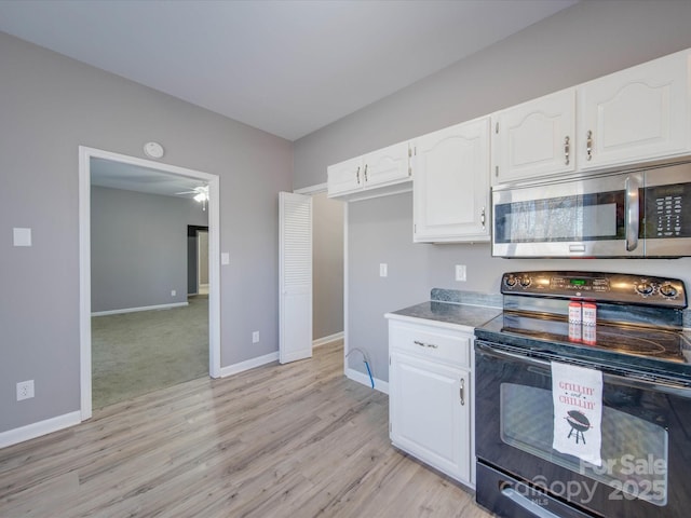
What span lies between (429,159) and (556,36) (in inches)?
42.3

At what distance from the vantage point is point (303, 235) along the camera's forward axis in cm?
376

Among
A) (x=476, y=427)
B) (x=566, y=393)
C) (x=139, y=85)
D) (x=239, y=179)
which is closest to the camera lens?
(x=566, y=393)

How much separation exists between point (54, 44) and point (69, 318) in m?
2.02

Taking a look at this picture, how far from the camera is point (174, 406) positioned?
8.55ft

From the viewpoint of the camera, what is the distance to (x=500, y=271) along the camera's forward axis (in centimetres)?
208

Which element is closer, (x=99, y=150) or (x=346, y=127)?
(x=99, y=150)

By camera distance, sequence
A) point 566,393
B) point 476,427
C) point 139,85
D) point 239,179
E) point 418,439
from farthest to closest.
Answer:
point 239,179 > point 139,85 > point 418,439 > point 476,427 > point 566,393

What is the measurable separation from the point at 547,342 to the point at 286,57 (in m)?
2.54

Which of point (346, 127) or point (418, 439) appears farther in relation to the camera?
point (346, 127)

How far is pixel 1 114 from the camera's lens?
2014mm

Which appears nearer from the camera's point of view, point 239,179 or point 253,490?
point 253,490

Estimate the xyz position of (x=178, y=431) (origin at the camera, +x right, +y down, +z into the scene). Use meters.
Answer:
(-1.26, 1.30, 2.25)

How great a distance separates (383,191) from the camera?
2.66 meters

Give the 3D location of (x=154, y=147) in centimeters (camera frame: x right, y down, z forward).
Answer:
(-175, -103, 273)

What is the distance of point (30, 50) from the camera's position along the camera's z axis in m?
2.11

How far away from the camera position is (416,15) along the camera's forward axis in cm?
189

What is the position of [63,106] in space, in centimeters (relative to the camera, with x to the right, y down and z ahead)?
(-214, -116, 225)

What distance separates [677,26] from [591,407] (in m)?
1.98

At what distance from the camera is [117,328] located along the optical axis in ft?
17.1

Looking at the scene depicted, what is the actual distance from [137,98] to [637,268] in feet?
12.6

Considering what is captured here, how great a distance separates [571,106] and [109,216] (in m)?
7.90

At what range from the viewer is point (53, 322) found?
223 cm
